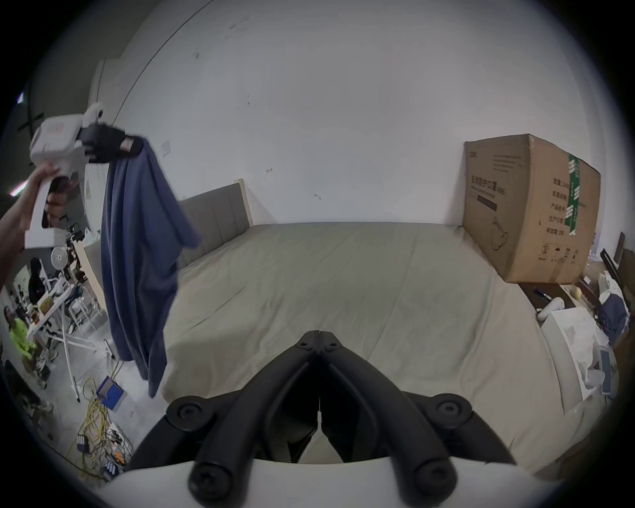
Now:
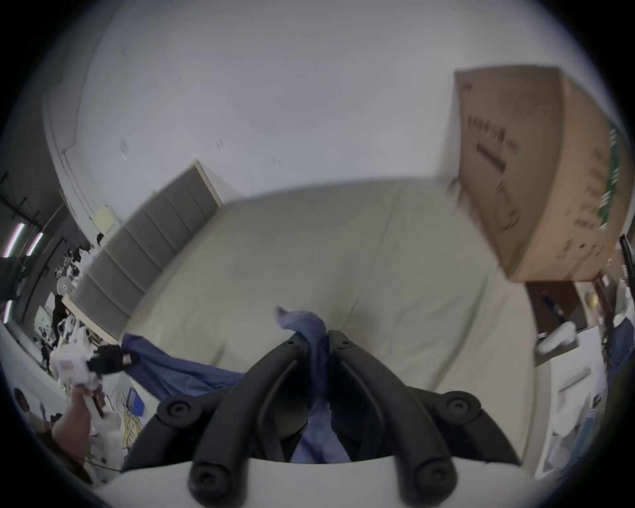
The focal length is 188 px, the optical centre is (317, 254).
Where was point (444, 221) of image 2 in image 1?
[454, 250]
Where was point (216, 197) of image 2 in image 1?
[250, 218]
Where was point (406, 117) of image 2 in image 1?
[426, 175]
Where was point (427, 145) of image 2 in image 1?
[440, 198]
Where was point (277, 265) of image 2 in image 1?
[328, 268]
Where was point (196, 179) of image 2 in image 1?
[238, 196]
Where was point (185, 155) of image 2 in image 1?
[231, 174]
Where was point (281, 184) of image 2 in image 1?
[316, 217]
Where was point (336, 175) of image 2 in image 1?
[365, 215]
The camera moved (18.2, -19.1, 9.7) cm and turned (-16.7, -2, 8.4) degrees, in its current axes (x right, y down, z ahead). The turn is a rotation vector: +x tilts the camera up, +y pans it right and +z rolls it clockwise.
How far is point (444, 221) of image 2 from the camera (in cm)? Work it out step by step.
Match in image 1: (454, 250)
Lens distortion: too large to triangulate
Depth ≈ 52.0 cm
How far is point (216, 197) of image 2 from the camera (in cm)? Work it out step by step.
Match in image 1: (250, 218)
Lens distortion: too large to triangulate
Depth ≈ 121.3 cm
